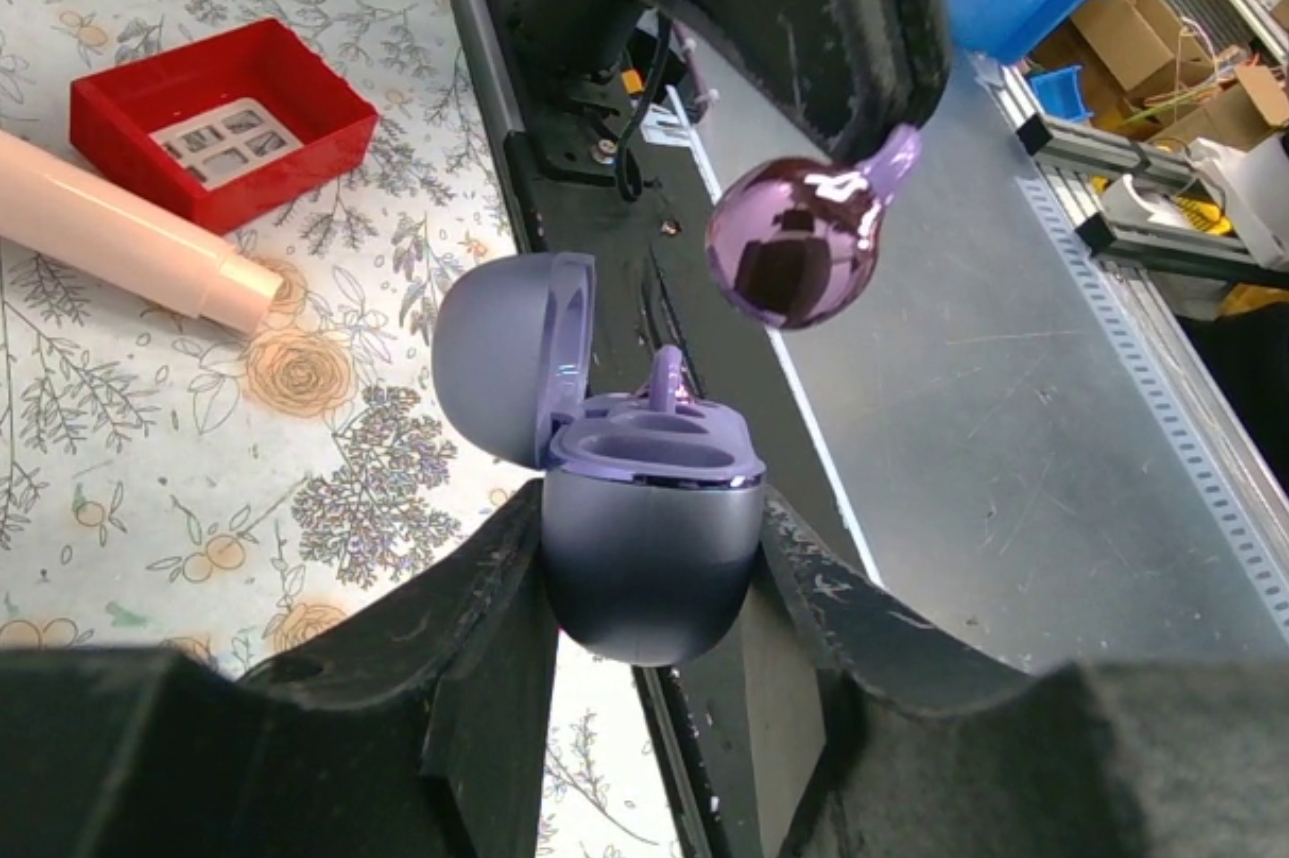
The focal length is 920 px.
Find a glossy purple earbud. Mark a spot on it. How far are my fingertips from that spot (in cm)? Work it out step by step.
Where the fingertips would meet: pixel (649, 505), depth ≈ 14.9 cm
Glossy purple earbud: pixel (799, 215), depth ≈ 9.3 cm
Ahead = object depth − fingertip depth = 9.3 − 14.9 = -5.6 cm
Right of the fingertips ≈ 1.6 cm
Down from the fingertips ≈ -3.6 cm
Straight-line distance = √(ahead² + right² + down²) = √((-5.6)² + 1.6² + (-3.6)²) = 6.8 cm
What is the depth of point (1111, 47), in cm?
316.5
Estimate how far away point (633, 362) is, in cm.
43.8
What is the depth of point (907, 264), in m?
0.60
